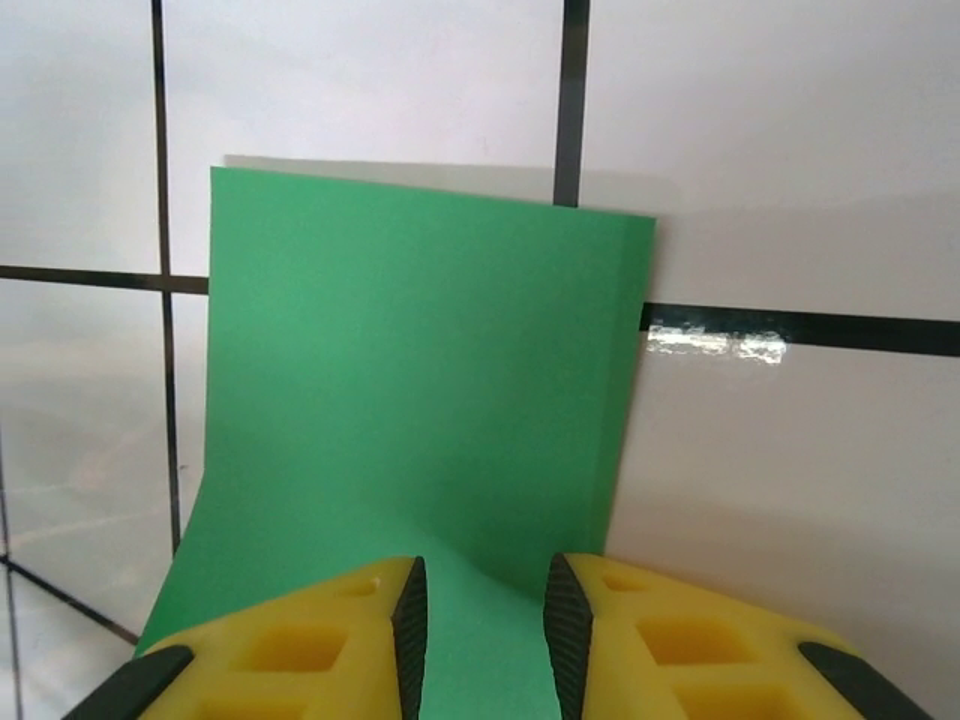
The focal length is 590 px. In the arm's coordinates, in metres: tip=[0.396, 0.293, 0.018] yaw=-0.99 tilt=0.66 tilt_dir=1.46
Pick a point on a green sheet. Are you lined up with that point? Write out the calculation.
Green sheet: pixel (422, 351)
Going straight down, the gripper lands at: (508, 573)
Error right in the picture ~ -0.015 m
Error up in the picture ~ 0.036 m
Picture right, in the arm's axes = (cos(yaw), sin(yaw)) = (cos(-0.99), sin(-0.99)) = (0.549, -0.836)
Picture up, in the arm's axes = (-sin(yaw), cos(yaw)) = (0.836, 0.549)
Move = error right * picture right + error up * picture up = -0.015 * (0.549, -0.836) + 0.036 * (0.836, 0.549) = (0.022, 0.032) m
Target = tip + move = (0.396, 0.293) + (0.022, 0.032) = (0.418, 0.325) m
Distance to move = sqrt(0.022**2 + 0.032**2) = 0.039 m
Lined up (within 0.02 m)? 0.039 >= 0.02, so no
